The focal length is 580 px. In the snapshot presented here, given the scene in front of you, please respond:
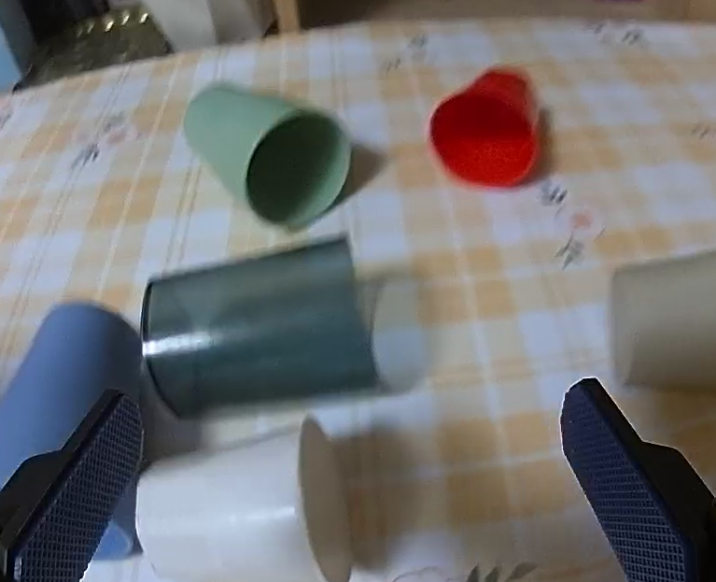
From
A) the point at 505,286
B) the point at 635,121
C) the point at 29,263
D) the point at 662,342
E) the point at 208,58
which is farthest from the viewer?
the point at 208,58

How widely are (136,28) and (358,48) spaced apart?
0.349 meters

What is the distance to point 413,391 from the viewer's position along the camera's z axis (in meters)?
0.261

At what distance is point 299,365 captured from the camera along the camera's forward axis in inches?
8.81

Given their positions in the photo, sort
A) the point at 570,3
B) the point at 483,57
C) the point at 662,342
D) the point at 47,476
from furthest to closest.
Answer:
the point at 570,3 → the point at 483,57 → the point at 662,342 → the point at 47,476

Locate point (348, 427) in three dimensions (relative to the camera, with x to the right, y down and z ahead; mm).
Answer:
(-4, 61, 253)

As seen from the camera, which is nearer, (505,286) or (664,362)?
(664,362)

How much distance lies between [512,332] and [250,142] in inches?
6.47

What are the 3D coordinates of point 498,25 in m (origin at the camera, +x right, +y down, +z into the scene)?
(0.134, -0.247, 0.492)

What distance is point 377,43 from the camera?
48.1 centimetres

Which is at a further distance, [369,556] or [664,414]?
[664,414]

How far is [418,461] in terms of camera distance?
0.239m

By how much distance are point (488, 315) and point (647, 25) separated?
1.325 feet

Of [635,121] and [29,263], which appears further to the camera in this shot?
[635,121]

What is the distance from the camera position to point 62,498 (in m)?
0.080

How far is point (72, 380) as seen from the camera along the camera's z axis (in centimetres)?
21.0

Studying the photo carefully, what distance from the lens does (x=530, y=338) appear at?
273 mm

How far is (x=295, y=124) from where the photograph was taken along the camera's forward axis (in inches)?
13.26

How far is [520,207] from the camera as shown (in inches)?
13.04

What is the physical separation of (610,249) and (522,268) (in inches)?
2.14

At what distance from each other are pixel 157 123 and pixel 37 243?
0.468ft

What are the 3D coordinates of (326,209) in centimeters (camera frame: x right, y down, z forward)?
(-1.9, -4.9, 34.5)

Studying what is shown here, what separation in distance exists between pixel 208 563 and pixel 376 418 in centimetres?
10.4
